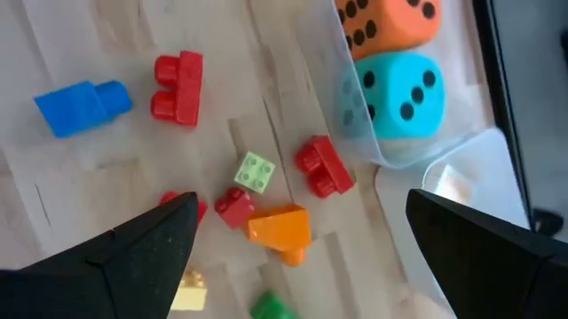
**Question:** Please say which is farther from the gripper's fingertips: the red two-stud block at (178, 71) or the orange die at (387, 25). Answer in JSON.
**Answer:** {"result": "orange die"}

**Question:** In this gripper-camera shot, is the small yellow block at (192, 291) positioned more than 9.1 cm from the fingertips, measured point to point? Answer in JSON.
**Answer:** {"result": true}

